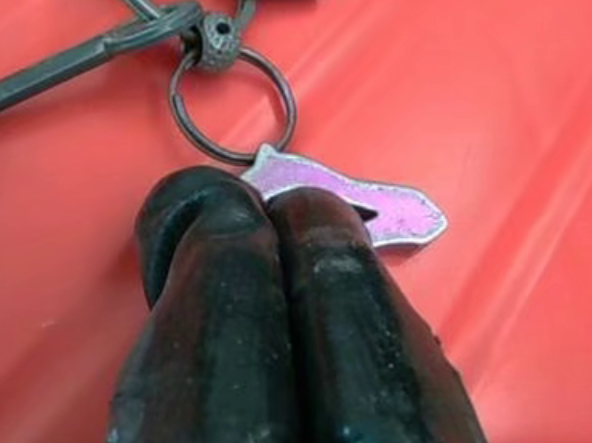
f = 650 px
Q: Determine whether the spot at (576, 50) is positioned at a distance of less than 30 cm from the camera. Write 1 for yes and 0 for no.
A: 1
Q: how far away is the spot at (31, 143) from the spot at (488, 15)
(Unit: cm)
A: 10.7
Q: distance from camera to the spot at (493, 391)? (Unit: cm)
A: 11.6
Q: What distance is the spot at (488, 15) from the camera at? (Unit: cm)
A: 15.1
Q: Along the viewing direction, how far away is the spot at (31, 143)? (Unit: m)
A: 0.102
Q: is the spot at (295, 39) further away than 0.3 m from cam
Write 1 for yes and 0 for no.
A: 0
